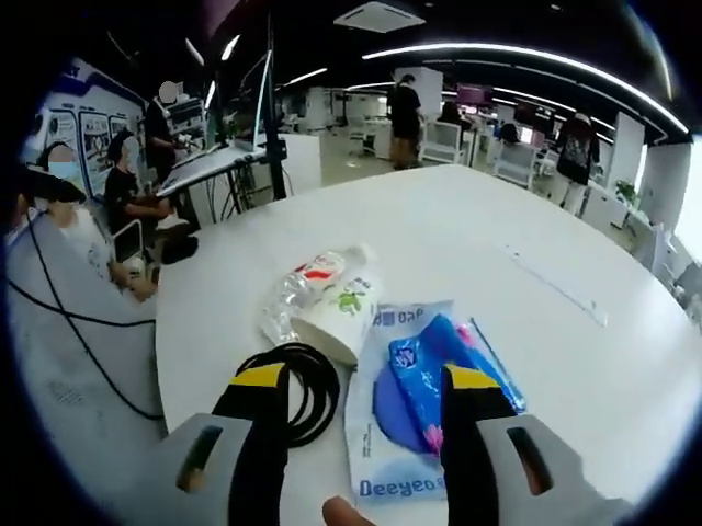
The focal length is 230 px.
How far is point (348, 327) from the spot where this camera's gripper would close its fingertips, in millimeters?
70

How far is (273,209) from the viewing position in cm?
52.5

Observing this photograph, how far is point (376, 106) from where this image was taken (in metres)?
4.642

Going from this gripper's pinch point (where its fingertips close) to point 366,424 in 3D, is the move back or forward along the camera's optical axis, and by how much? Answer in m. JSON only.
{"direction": "forward", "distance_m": 0.039}

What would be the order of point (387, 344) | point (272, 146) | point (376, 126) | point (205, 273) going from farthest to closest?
1. point (376, 126)
2. point (272, 146)
3. point (205, 273)
4. point (387, 344)

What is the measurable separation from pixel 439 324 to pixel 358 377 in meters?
0.091

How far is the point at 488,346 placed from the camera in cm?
21.8

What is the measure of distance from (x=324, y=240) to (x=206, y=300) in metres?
0.228

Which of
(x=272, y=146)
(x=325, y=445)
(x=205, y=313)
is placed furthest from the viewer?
(x=272, y=146)

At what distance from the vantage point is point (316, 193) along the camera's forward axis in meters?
0.603

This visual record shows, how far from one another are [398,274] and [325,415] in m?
0.222

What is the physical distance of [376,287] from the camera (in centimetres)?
23.6

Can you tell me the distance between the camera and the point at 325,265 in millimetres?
267

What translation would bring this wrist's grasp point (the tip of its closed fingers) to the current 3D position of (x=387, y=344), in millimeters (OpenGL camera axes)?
(16, -27, -109)

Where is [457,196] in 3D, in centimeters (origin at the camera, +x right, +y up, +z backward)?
(27.9, 20.5, -61.0)

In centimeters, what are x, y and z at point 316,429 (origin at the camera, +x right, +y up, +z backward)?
(-3.9, -13.8, -16.0)

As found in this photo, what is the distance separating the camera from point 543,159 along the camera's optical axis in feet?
7.034

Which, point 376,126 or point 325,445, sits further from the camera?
point 376,126

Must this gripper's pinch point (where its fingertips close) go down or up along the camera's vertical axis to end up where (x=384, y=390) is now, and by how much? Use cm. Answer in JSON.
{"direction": "down", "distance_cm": 5.8}

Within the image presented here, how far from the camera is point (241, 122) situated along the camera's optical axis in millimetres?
495

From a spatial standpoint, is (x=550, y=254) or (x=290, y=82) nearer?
(x=550, y=254)

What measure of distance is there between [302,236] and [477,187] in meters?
0.617

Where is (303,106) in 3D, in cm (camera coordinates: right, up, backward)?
(-143.8, 394.8, -456.0)

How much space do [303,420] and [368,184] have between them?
24.54 inches

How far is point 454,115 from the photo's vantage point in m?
2.430

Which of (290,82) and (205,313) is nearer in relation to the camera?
(205,313)

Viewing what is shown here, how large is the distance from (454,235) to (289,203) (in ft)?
1.322
